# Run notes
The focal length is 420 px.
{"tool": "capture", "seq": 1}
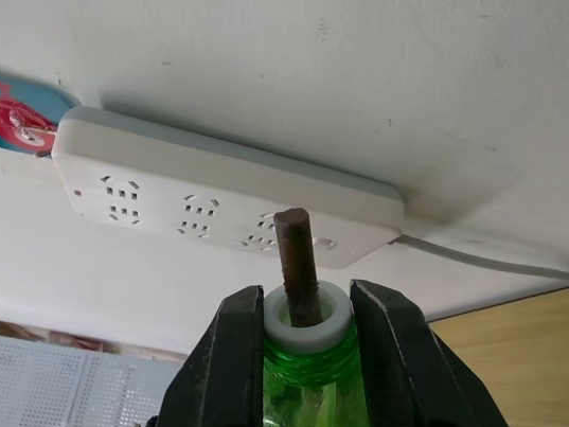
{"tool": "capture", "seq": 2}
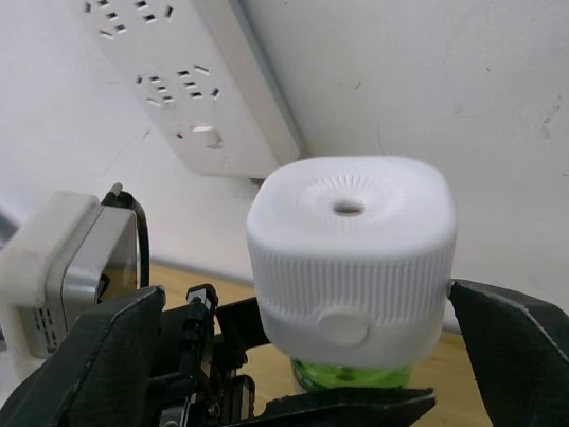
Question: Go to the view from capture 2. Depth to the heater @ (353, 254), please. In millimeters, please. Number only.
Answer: 89

